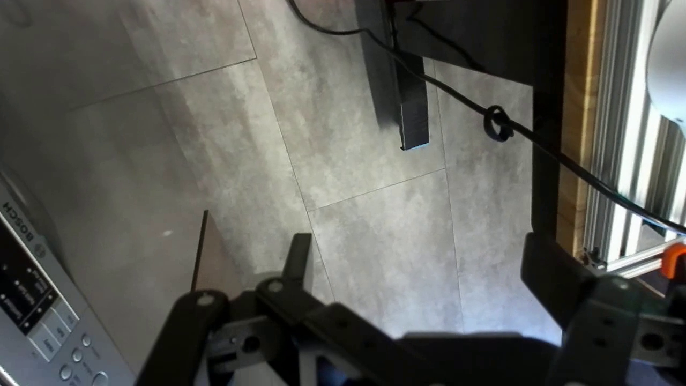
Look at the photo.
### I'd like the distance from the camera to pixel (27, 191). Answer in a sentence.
It's 325 millimetres away.

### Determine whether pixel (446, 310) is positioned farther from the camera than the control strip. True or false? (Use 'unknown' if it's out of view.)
True.

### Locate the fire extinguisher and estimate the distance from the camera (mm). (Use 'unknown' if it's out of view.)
unknown

